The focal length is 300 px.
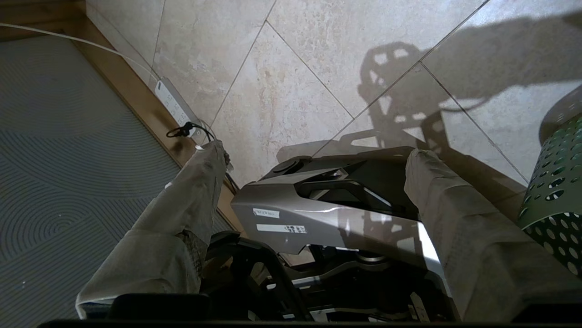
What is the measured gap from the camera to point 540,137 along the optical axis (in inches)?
18.50

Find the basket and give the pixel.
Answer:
(554, 196)

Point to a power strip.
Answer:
(172, 102)
